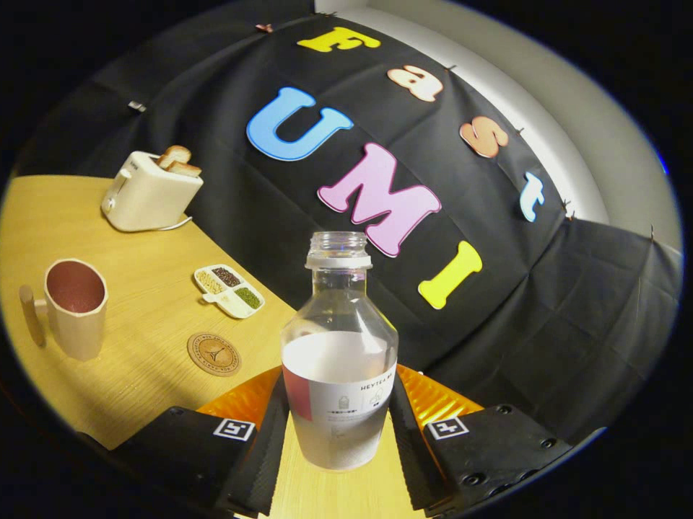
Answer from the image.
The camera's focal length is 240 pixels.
Find the difference in distance from the camera, the divided dish at (229,290) versus the round coaster at (214,354). In mm, please.
=> 162
Can you measure the toaster at (151,193) to the spot at (263,310) in mm?
=> 391
Does the table at (149,288) fall at a range of less than 100 mm from the camera? Yes or no?
=> no
distance camera the spot at (516,383)
In mm, please.
=> 599
I wonder if the toaster at (151,193) is further away from the camera than the bottle at (339,353). Yes or no?
=> yes
